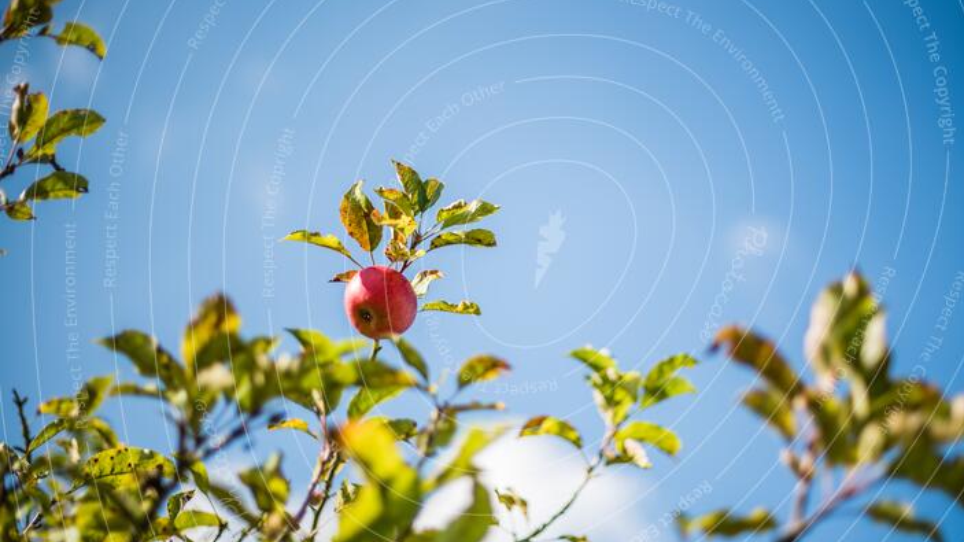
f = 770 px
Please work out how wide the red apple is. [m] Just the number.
0.064

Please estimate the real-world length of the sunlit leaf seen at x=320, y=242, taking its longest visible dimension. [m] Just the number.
0.074

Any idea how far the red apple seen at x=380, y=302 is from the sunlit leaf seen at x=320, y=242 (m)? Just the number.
0.093

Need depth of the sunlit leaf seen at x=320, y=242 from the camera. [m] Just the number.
0.683

